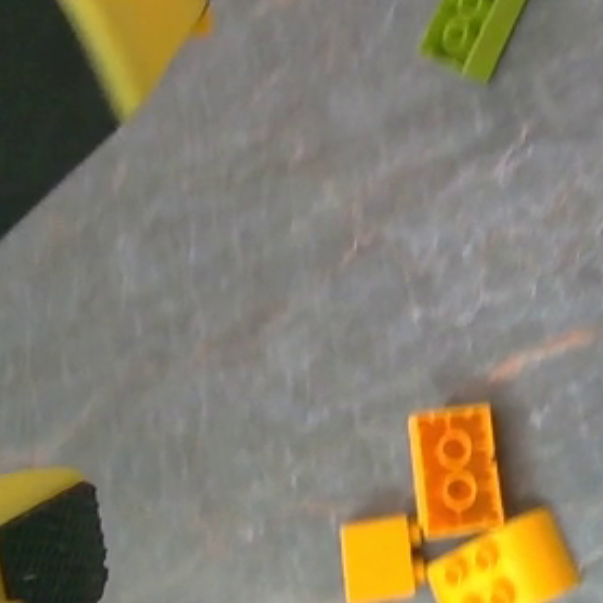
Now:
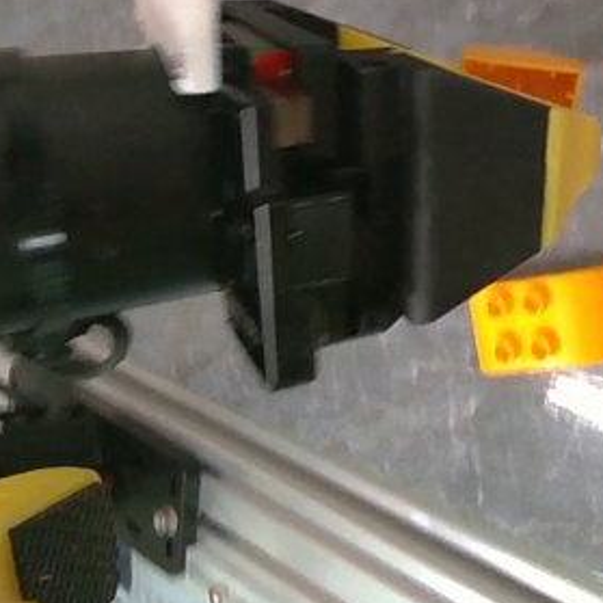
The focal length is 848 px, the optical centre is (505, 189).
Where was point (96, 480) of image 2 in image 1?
on the gripper
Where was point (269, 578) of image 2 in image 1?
out of view
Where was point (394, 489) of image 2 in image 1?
out of view
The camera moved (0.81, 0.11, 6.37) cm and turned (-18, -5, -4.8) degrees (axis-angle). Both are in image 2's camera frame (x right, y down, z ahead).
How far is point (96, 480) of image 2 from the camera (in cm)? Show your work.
In image 1: it moves with the camera, so can't triangulate
Estimated depth: about 9.1 cm
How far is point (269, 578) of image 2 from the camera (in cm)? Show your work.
In image 1: out of view, so can't triangulate
Estimated depth: about 42.2 cm
